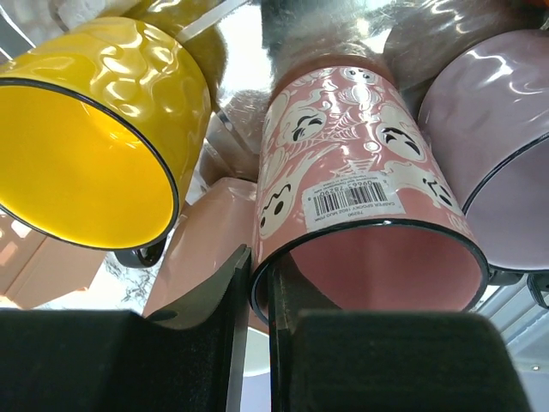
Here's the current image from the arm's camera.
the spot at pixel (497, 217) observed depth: 17.4 cm
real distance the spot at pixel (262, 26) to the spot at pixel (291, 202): 10.7 cm
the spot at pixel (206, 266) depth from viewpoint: 17.3 cm
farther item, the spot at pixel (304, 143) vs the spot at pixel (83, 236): the spot at pixel (83, 236)
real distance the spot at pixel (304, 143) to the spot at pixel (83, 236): 11.8 cm
